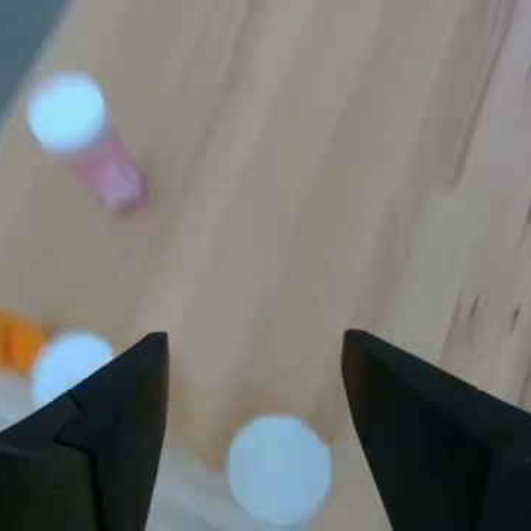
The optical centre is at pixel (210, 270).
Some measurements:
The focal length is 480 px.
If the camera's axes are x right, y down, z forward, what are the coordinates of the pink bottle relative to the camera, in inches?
(-1.8, -1.8, 6.1)
